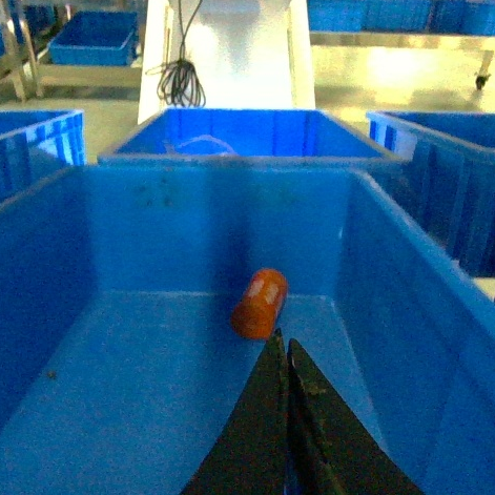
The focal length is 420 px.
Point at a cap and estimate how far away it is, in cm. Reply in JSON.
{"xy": [261, 302], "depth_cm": 41.2}
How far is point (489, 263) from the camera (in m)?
0.533
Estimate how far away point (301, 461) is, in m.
0.069
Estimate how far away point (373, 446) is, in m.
0.067
